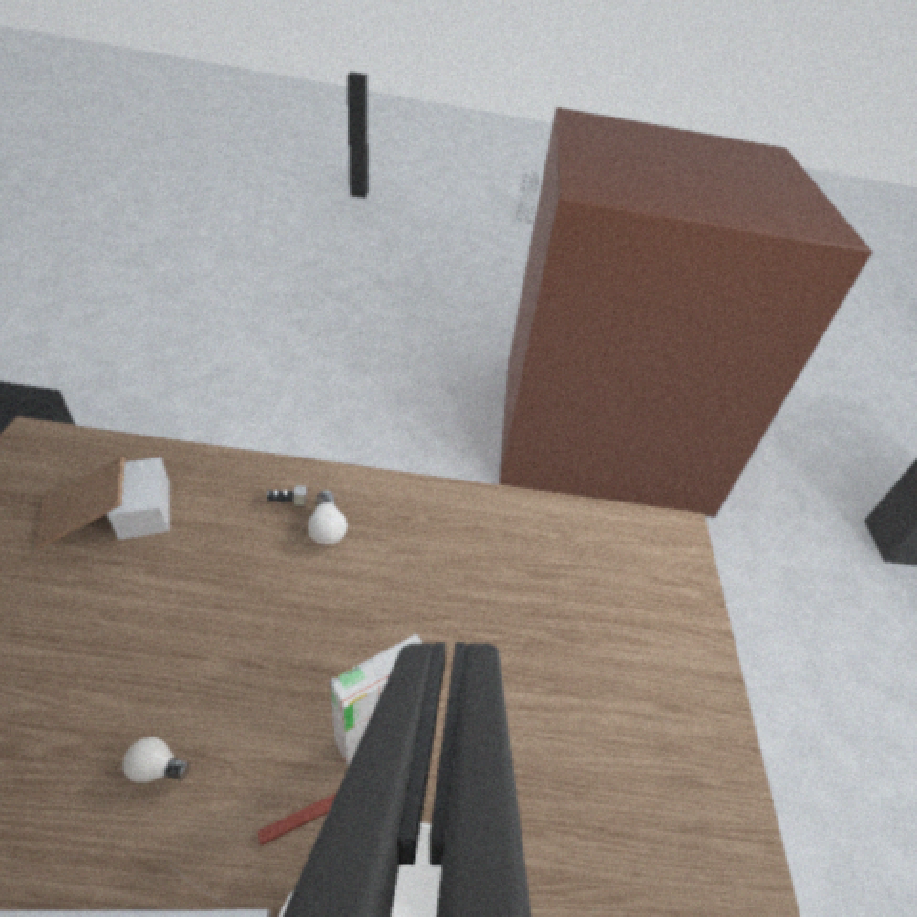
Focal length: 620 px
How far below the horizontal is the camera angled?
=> about 44°
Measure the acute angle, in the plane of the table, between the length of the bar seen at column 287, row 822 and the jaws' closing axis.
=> about 29°
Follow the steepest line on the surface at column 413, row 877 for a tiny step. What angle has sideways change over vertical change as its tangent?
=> about 64°
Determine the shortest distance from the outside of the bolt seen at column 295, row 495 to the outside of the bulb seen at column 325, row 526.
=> about 1.1 cm
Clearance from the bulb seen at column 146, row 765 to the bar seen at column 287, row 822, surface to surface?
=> about 6.0 cm
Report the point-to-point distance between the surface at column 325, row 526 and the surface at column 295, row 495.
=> about 5.8 cm
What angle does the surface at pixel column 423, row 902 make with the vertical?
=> about 89°
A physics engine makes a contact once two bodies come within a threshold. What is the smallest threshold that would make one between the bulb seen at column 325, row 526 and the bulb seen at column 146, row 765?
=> about 19.0 cm
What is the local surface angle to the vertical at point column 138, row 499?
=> about 89°
